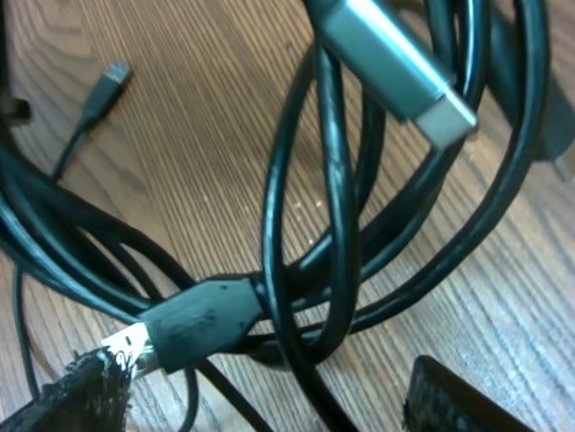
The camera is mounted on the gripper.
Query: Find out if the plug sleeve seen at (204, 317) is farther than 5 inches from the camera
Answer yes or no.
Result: No
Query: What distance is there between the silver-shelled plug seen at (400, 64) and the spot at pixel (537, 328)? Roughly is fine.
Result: 6 inches
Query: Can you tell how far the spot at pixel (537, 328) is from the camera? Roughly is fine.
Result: 7 inches
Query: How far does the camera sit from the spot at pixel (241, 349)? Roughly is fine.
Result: 4 inches
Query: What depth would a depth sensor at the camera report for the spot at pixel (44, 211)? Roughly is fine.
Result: 4 inches
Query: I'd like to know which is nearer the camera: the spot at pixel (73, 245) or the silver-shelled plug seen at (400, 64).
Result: The silver-shelled plug seen at (400, 64)
